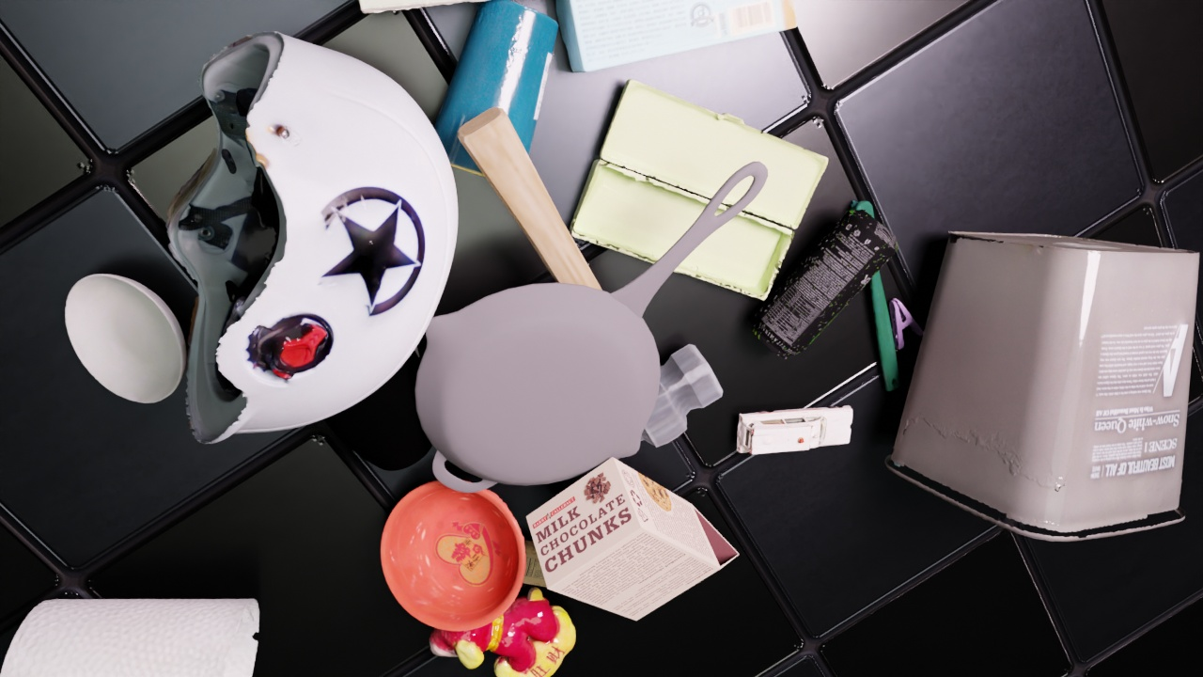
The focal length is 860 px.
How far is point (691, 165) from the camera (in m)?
0.70
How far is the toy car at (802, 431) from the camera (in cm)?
80.0
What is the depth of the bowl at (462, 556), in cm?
75.1
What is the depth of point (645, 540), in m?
0.73
